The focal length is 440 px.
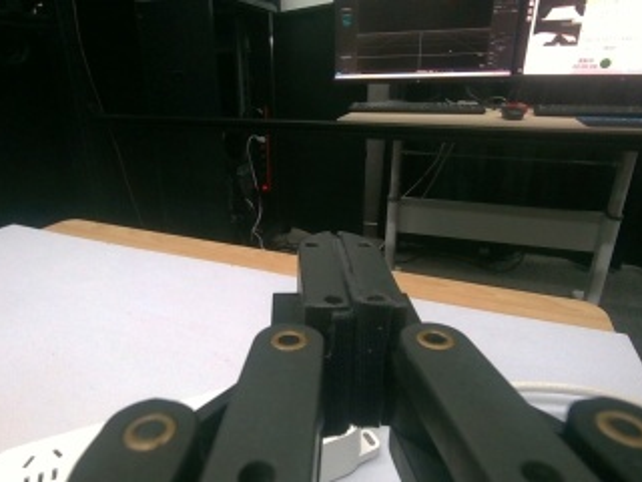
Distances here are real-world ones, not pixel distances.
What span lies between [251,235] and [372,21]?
3.972 ft

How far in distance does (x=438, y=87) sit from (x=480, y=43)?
240 millimetres

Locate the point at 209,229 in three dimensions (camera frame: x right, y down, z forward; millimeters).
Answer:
(-508, -50, 1948)

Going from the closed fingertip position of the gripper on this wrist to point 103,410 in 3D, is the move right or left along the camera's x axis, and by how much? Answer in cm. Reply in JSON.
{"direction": "left", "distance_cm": 15.6}

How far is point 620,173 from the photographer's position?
62.17 inches

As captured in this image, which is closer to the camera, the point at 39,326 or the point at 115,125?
the point at 39,326

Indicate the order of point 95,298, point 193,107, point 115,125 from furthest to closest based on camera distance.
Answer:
1. point 193,107
2. point 115,125
3. point 95,298

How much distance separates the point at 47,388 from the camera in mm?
318

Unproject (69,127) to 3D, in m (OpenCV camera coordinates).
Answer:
(-0.904, -0.407, 1.490)

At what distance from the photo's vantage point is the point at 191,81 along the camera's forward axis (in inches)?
66.34

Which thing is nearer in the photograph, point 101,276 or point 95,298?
point 95,298

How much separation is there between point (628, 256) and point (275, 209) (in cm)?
175.5

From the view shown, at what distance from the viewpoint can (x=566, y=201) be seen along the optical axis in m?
2.04

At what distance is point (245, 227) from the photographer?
230.2 cm

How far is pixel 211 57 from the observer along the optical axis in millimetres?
1653

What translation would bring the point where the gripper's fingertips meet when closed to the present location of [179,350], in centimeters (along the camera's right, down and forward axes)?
(-12.3, 8.9, 25.8)

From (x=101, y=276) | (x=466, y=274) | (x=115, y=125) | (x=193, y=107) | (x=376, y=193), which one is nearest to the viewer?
(x=101, y=276)

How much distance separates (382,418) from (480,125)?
3.909 feet

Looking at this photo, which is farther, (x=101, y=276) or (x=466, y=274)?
(x=466, y=274)

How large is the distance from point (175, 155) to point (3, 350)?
58.96 inches

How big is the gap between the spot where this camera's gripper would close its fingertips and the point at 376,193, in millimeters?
2170

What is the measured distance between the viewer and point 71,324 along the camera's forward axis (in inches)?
15.71

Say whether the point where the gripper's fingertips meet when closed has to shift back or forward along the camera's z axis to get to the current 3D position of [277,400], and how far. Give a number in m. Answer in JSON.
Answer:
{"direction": "back", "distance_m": 0.055}

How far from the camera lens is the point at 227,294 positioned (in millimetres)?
466

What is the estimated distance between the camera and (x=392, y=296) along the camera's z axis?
8.1 cm

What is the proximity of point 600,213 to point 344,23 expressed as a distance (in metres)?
1.22

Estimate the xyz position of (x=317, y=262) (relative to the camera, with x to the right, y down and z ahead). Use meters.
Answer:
(-0.001, 0.005, 0.094)
